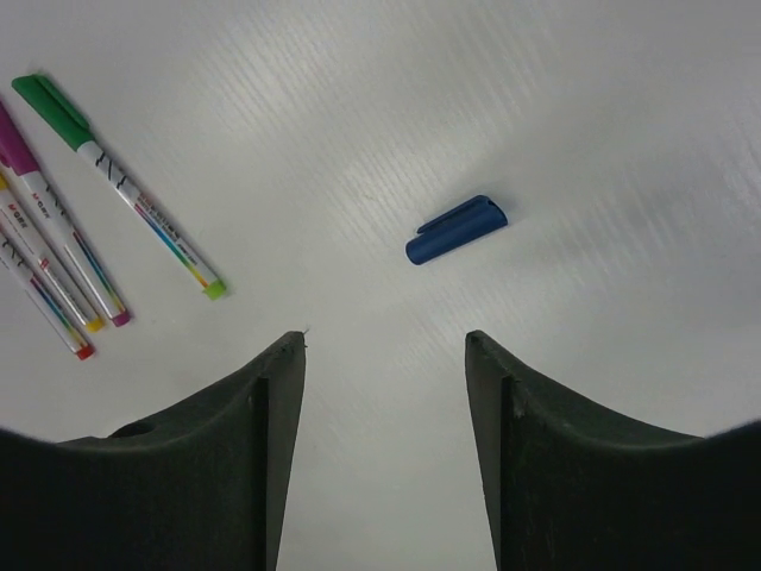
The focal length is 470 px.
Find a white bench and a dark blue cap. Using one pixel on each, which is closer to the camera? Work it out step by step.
White bench: pixel (571, 107), depth ≈ 15.1 cm
Dark blue cap: pixel (454, 231), depth ≈ 17.7 cm
Comparison: 15.1 < 17.7
Closer: white bench
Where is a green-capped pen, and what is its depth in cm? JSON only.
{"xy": [131, 196], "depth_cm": 23.5}
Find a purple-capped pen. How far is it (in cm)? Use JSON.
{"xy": [67, 234], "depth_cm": 26.8}
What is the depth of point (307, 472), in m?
0.304
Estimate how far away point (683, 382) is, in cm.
18.2
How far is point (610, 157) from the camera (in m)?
0.154
